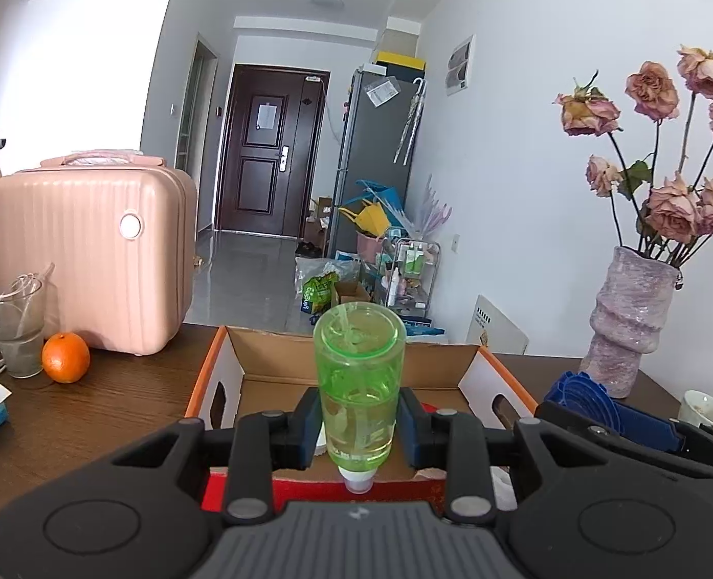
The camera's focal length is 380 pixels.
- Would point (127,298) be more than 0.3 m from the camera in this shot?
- yes
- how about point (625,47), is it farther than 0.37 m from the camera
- yes
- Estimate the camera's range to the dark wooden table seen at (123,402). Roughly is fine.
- 0.35 m
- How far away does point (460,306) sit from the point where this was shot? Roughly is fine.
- 1.74 m
